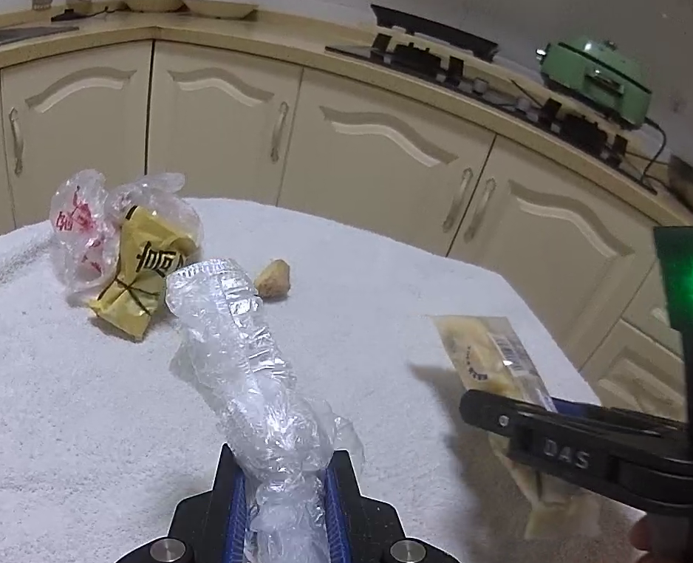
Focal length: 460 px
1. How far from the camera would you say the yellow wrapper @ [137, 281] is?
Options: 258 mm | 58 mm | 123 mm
258 mm
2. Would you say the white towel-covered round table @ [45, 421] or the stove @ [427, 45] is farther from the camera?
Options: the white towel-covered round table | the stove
the stove
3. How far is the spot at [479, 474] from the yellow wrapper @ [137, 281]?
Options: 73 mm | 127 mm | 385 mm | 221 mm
221 mm
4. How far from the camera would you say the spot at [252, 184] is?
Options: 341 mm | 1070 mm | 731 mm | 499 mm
1070 mm
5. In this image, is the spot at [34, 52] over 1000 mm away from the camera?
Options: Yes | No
No
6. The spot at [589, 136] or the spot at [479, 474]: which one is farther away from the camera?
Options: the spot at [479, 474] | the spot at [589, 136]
the spot at [589, 136]
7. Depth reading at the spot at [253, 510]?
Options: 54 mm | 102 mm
102 mm
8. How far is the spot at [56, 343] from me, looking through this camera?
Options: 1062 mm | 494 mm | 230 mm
230 mm
